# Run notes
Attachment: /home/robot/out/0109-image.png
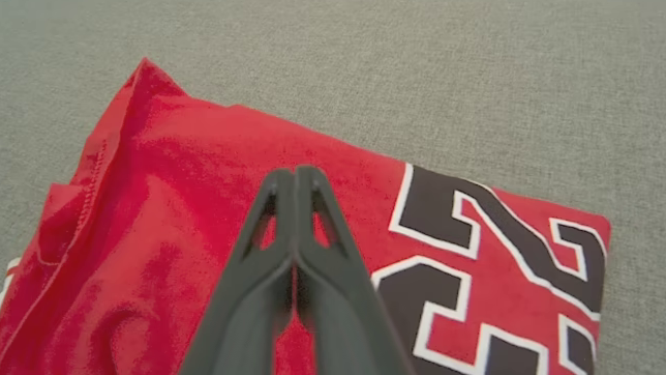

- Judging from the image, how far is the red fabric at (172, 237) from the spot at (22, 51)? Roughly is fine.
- approximately 33 cm
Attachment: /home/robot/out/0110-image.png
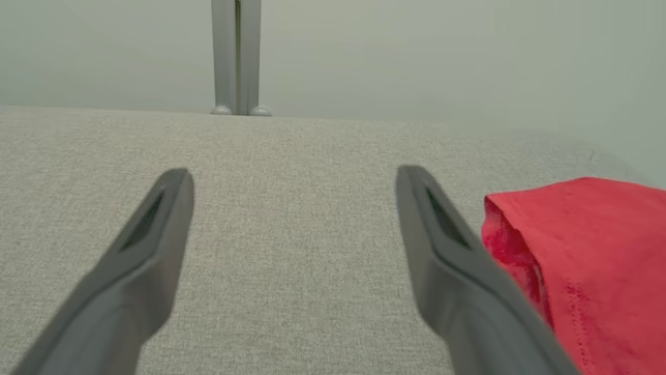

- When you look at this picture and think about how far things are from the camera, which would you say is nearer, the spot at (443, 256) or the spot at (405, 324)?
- the spot at (443, 256)
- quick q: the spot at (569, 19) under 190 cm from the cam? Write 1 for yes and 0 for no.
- 1
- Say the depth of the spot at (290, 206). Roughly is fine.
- approximately 41 cm
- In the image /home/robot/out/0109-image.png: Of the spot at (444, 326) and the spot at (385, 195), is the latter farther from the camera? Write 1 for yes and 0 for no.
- 1
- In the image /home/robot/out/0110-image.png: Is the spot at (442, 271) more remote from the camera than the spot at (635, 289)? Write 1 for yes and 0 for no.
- 0
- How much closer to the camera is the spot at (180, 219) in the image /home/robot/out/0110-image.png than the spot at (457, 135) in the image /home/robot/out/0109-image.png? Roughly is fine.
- 17 cm
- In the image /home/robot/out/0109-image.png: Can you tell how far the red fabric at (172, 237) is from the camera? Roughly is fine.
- approximately 18 cm
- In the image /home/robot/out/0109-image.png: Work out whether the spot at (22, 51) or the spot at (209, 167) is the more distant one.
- the spot at (22, 51)
